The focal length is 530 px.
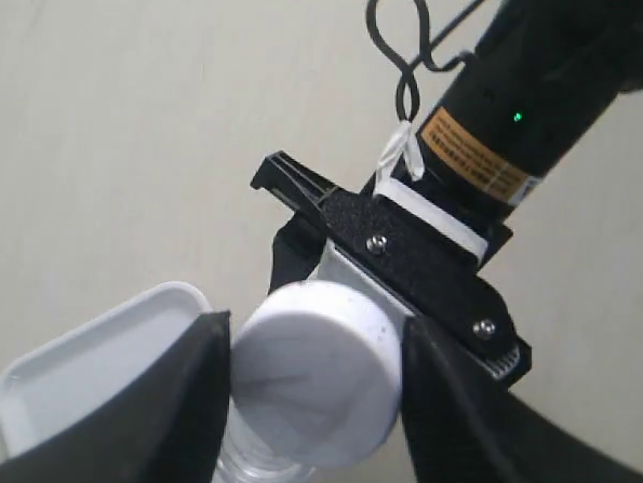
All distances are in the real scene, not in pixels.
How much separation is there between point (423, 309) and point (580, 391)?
238 millimetres

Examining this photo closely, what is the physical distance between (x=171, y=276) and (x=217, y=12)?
8.66 inches

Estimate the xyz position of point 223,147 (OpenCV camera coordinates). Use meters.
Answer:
(-0.079, -0.076, 0.425)

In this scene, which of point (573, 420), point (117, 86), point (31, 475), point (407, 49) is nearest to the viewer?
point (31, 475)

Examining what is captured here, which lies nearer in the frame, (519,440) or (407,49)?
(519,440)

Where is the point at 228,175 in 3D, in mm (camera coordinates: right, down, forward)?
(-74, -53, 422)

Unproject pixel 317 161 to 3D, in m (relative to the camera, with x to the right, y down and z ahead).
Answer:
(-0.003, -0.062, 0.408)

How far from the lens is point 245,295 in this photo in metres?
0.412

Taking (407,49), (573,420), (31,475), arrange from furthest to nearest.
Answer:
1. (407,49)
2. (573,420)
3. (31,475)

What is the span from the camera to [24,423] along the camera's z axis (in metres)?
0.438

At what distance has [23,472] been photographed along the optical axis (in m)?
0.066

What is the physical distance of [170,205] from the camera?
43.1 centimetres

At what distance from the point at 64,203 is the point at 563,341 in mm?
402

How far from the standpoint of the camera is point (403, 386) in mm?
115

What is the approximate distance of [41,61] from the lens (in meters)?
0.465

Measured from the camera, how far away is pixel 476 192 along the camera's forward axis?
226 millimetres

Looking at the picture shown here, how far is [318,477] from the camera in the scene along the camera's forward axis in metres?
0.387

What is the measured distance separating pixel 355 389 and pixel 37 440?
44.1 cm

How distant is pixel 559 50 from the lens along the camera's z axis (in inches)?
7.55

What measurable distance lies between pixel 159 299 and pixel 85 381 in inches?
3.51

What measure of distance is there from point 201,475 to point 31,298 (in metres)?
0.450

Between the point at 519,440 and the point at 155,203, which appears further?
the point at 155,203

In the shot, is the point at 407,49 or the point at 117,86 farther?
the point at 117,86
